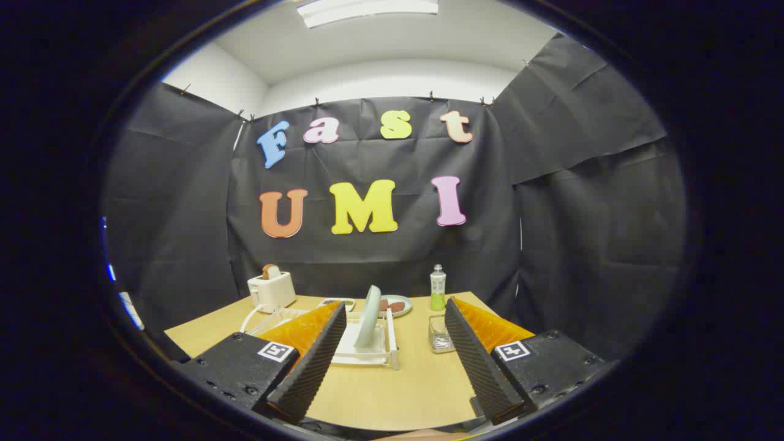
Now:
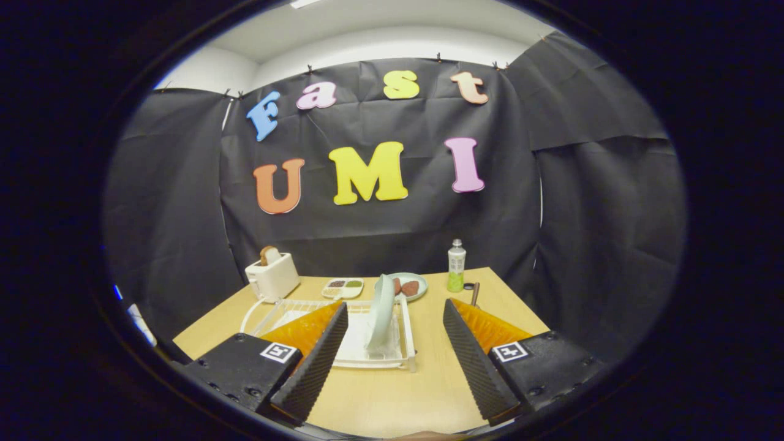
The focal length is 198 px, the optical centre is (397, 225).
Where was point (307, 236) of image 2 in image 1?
[305, 260]
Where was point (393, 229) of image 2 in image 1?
[383, 258]
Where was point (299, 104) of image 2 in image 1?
[305, 137]
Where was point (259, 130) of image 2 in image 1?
[267, 157]
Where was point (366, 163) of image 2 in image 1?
[362, 198]
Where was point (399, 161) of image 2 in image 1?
[391, 197]
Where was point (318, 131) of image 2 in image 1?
[321, 165]
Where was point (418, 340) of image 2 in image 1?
[401, 343]
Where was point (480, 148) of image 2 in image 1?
[463, 185]
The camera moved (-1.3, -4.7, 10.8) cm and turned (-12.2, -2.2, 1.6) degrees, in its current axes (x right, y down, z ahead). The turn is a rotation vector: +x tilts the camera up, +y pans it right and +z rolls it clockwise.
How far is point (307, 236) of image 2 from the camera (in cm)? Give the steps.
Same point in image 1: (305, 260)
Lens distortion: too large to triangulate
Depth ≈ 90.1 cm
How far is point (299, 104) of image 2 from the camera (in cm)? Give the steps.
Same point in image 1: (305, 137)
Lens distortion: too large to triangulate
Depth ≈ 75.7 cm
